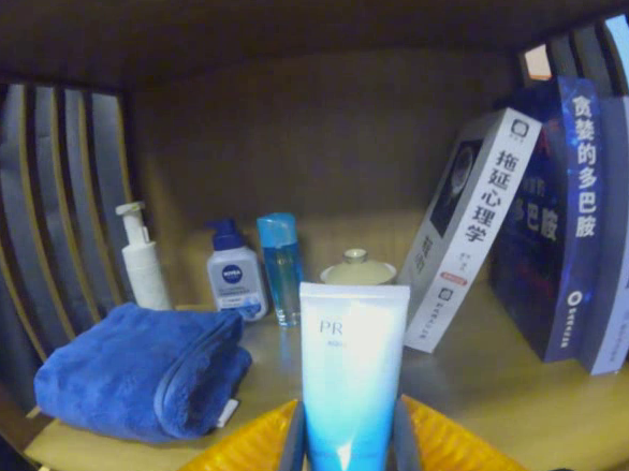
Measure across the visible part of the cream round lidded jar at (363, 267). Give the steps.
Real size: about 7.1 cm
Edge pixels: (330, 266), (395, 268)
Apparent size = sqrt((395 - 330)^2 + (268 - 266)^2) = 65 px
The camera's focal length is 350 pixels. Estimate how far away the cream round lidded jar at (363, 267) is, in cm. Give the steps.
Distance from the camera = focal length * real size / apparent size = 350 * 7.1 / 65 = 38.2 cm
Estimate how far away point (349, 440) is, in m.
0.119
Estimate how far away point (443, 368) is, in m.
0.290
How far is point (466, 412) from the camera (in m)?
0.231
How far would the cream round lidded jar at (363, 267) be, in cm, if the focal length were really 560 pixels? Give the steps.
Distance from the camera = focal length * real size / apparent size = 560 * 7.1 / 65 = 61.2 cm
